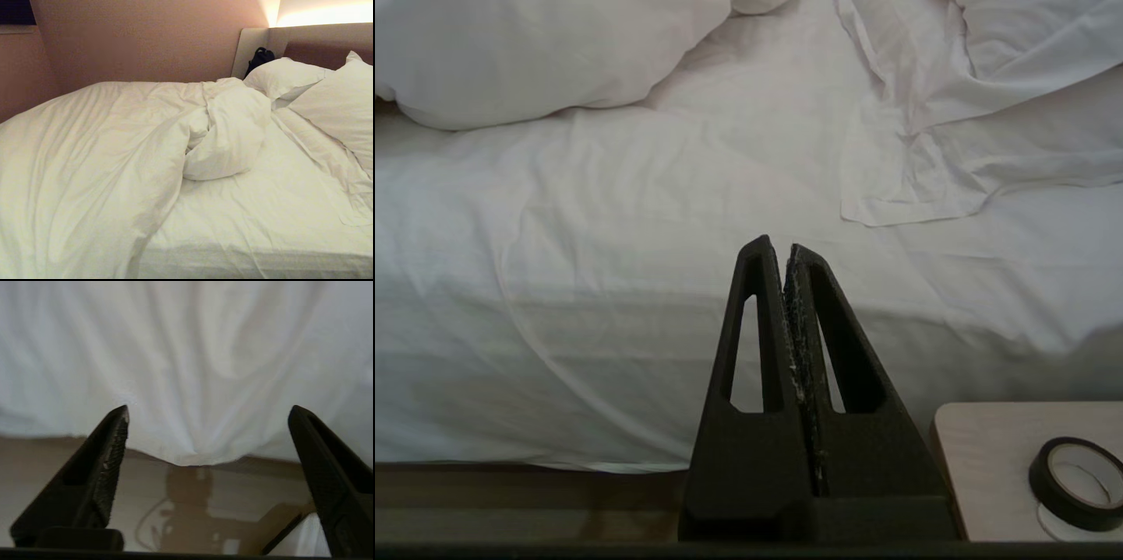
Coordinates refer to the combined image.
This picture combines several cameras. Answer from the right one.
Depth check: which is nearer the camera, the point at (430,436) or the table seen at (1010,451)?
Checking the point at (430,436) against the table seen at (1010,451), the one with less depth is the table seen at (1010,451).
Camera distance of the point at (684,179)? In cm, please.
The point at (684,179) lies at roughly 46.9 cm from the camera.
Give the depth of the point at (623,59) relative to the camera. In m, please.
The camera sees the point at (623,59) at a depth of 0.544 m.
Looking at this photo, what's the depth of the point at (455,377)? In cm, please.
The point at (455,377) lies at roughly 43.5 cm from the camera.
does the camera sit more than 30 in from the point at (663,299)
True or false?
false
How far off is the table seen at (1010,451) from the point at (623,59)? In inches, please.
Measured point to point, the point at (623,59) and the table seen at (1010,451) are 20.4 in apart.
